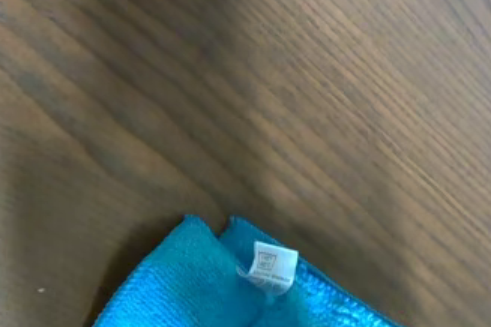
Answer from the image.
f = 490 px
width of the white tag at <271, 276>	1.7 centimetres
